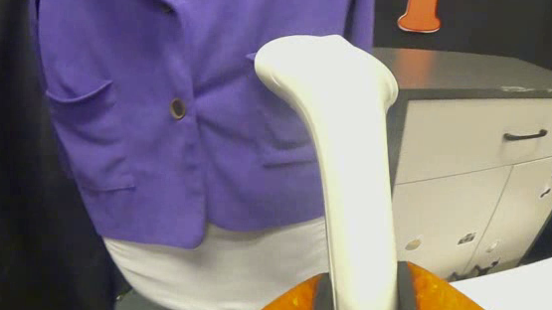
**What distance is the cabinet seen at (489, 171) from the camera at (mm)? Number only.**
483

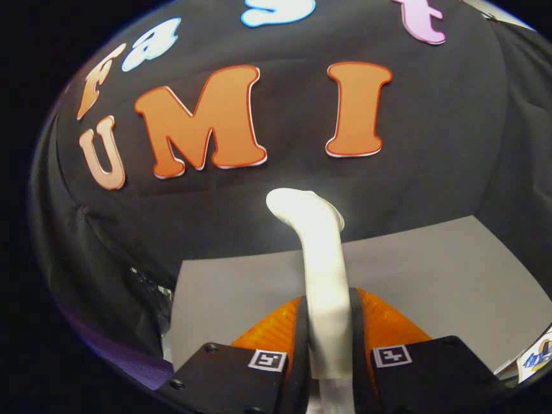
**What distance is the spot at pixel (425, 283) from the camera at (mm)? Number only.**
196

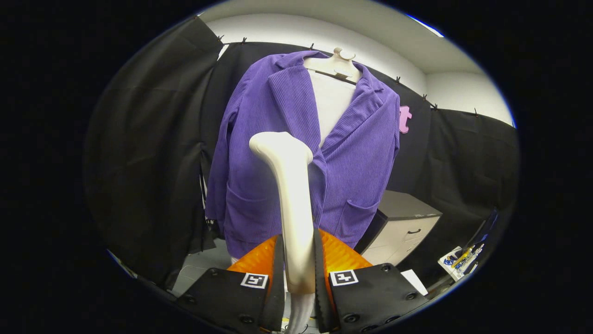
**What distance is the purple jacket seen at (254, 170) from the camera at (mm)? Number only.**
267

